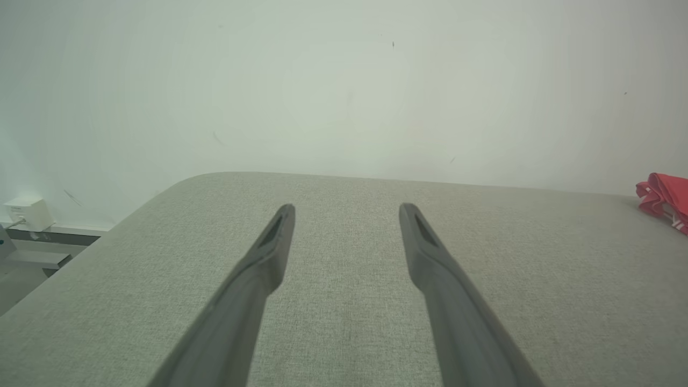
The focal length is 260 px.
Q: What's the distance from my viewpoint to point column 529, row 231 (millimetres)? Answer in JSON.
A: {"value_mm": 349}
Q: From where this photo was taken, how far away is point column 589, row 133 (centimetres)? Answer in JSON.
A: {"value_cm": 62.7}
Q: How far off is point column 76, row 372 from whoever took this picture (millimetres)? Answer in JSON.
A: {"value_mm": 180}
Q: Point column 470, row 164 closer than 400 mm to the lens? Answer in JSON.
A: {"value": false}
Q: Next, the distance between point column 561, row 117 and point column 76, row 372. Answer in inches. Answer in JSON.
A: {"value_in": 36.1}
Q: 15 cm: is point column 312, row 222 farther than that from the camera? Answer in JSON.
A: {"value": true}
